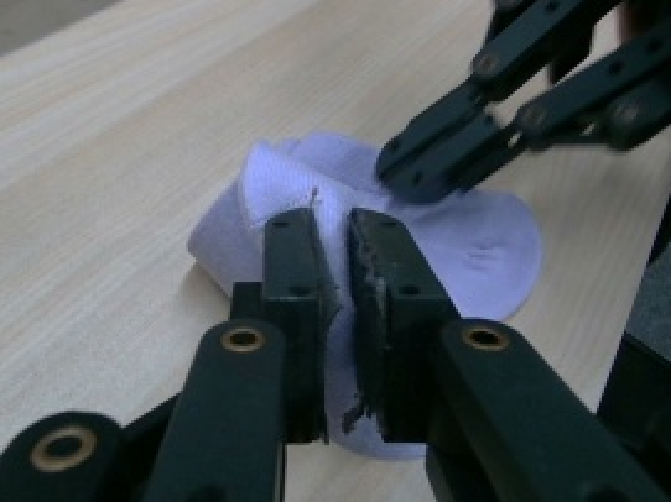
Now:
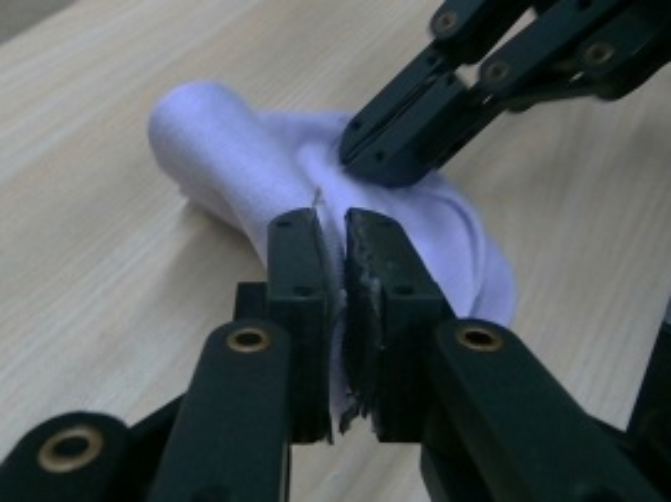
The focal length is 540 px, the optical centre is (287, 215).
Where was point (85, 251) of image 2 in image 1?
[178, 195]
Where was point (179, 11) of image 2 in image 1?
[243, 5]
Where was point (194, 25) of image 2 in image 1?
[256, 19]
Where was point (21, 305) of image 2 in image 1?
[127, 233]
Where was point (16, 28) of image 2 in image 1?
[102, 3]
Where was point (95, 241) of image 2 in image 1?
[186, 187]
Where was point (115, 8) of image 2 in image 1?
out of view
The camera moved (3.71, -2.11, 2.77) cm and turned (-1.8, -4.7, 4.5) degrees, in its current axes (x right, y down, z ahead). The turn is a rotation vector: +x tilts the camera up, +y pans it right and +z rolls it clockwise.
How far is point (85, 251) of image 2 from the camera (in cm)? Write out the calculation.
Match in image 1: (178, 195)
Lens distortion: small
With the camera's turn undone = (178, 195) rotated by (1.8, 4.7, -4.5) degrees = (221, 185)
Shift in x = 221 - 85 = 136 px
Pixels from centre = 221 - 287 = -66 px
Depth = (focal length · move right - pixels from centre · move ahead) / shift = (540 · 3.71 - (-66) · 2.77) / 136 = (2003.4 - (-182.82)) / 136 = 2186.22 / 136 = 16.1 cm
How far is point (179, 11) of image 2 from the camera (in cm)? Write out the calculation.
Match in image 1: (243, 5)
Lens distortion: small
With the camera's turn undone = (243, 5) rotated by (1.8, 4.7, -4.5) degrees = (270, -11)
Shift in x = 270 - 179 = 91 px
Pixels from centre = 270 - 287 = -17 px
Depth = (focal length · move right - pixels from centre · move ahead) / shift = (540 · 3.71 - (-17) · 2.77) / 91 = (2003.4 - (-47.09)) / 91 = 2050.49 / 91 = 22.5 cm
